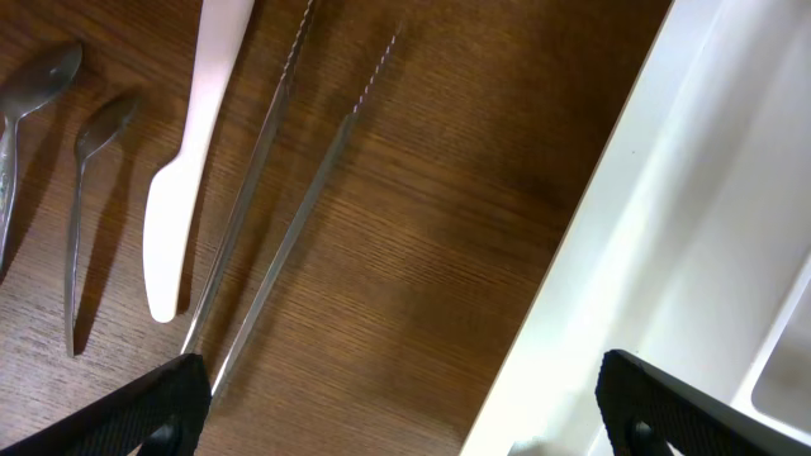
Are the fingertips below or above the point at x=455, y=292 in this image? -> Below
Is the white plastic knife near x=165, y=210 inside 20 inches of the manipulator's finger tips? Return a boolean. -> True
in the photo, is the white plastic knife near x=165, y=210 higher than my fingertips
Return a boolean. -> True
